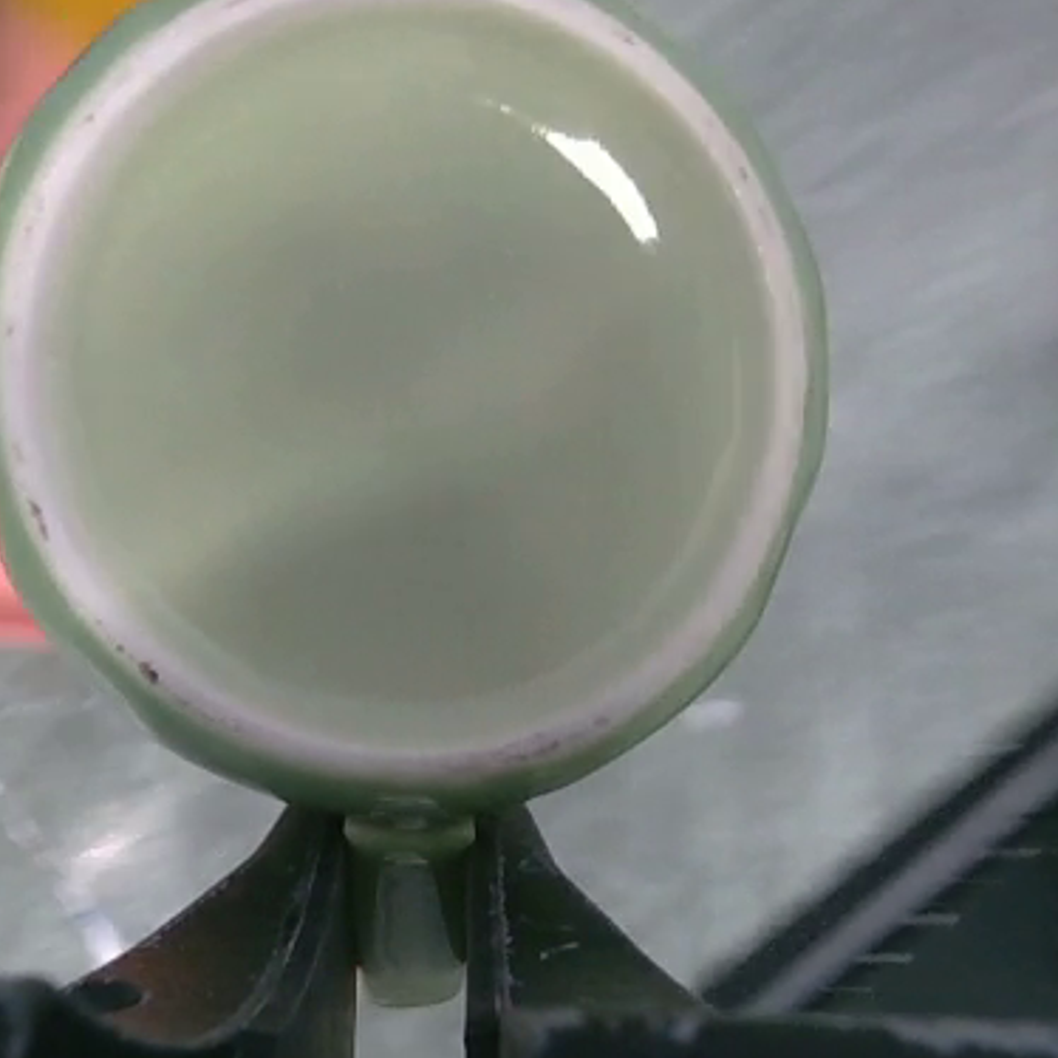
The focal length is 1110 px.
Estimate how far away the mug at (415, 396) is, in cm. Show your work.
Physical size ≈ 8.2 cm
Endpoints: (79, 61), (704, 685)
Size in the image = √((704 - 79)² + (685 - 61)²) = 883 px
Distance = focal length × physical size / size in the image = 1110 × 8.2 / 883 = 10.3 cm
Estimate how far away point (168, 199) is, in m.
0.10
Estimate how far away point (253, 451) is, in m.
0.10
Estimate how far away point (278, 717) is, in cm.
10.3
